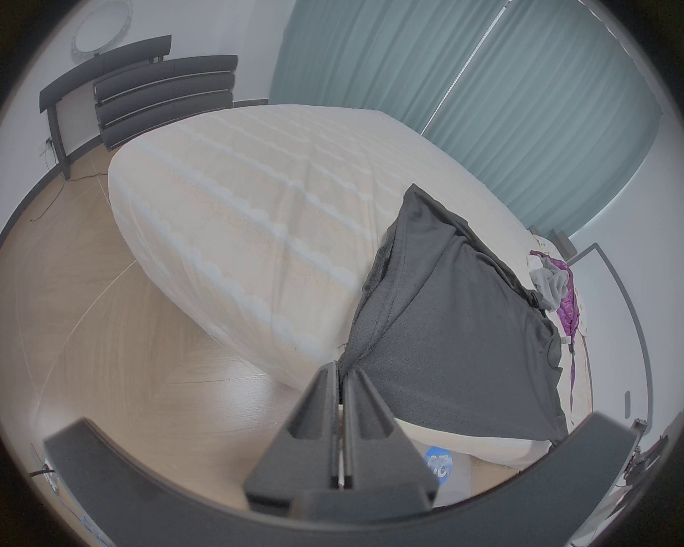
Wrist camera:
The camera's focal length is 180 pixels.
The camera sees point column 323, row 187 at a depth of 0.251m.
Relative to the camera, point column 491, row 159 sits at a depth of 1.069m.
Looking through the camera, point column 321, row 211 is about 0.223m away.
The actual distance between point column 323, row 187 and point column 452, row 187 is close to 0.515m.
